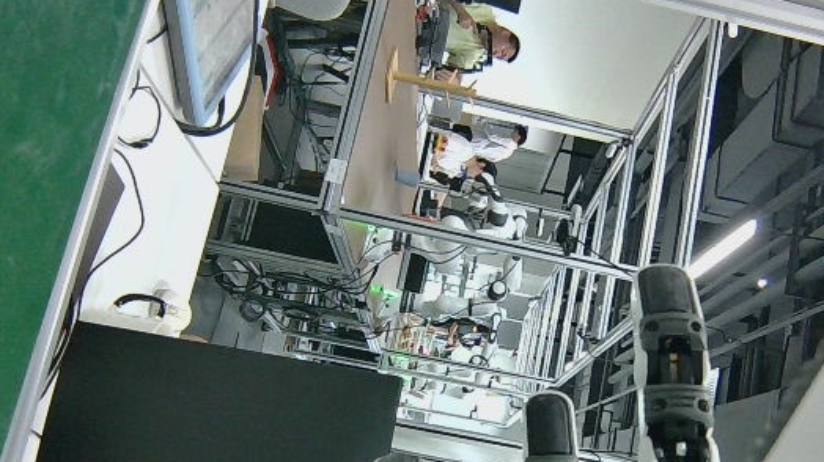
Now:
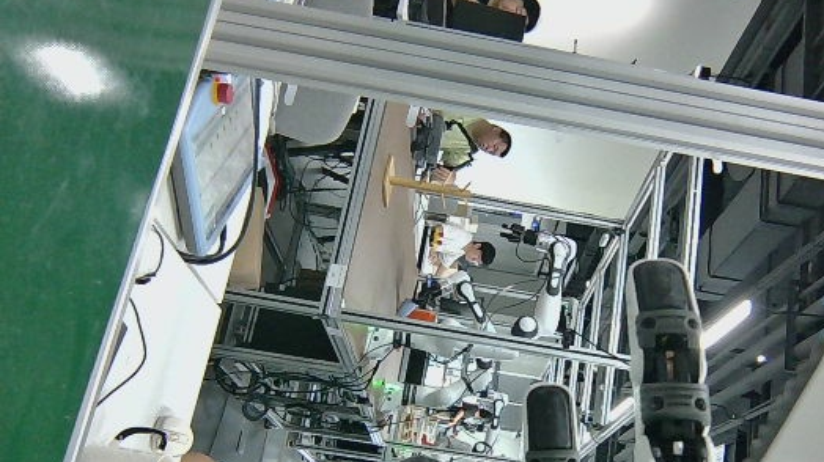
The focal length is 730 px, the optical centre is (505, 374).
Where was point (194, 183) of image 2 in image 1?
[191, 45]
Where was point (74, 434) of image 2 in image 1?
[76, 224]
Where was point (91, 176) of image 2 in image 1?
out of view
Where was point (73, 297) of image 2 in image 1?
[72, 76]
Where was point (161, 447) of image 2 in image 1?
[159, 314]
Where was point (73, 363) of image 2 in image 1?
[73, 148]
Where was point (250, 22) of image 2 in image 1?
out of view
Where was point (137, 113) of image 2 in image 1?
out of view
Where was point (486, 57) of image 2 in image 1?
out of view
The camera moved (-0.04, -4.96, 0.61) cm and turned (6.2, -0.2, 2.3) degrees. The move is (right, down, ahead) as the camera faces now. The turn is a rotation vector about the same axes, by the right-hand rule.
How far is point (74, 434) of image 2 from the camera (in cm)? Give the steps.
Match in image 1: (76, 224)
Lens distortion: small
With the camera's turn undone = (76, 224) rotated by (-6.2, 0.2, -2.3) degrees = (82, 322)
Disparity in y = 322 - 434 = -112 px
Pixels from centre = 322 - 374 = -52 px
Depth = (focal length * move down - pixels from centre * move ahead) / disparity = (730 * (-4.96) - (-52) * 0.61) / (-112) = (-3620.8 - (-31.72)) / (-112) = -3589.08 / (-112) = 32.0 cm
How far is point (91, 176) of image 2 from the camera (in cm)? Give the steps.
Match in image 1: out of view, so can't triangulate
Depth by eye ~ 29.9 cm
